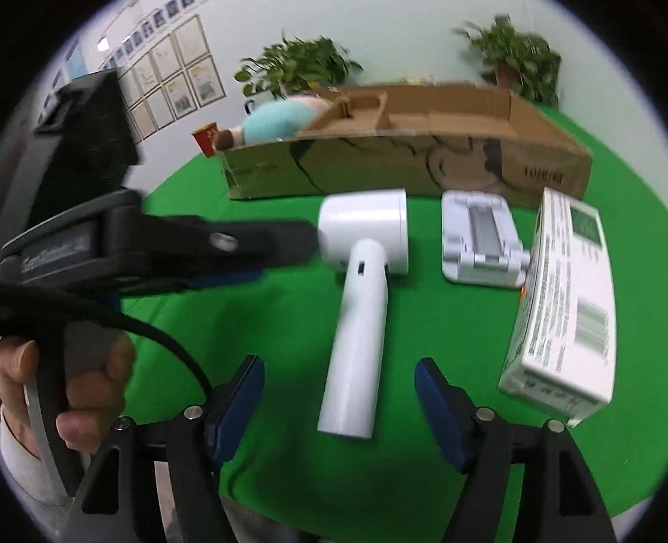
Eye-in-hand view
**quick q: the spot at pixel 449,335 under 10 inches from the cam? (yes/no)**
Yes

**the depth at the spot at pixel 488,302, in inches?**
About 6.3 inches

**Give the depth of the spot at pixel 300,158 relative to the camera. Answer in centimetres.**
About 25.7 centimetres

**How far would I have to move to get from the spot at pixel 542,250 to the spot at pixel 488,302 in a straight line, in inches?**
About 2.1 inches

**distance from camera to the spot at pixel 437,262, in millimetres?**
About 192 millimetres

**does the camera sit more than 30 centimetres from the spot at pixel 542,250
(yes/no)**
No

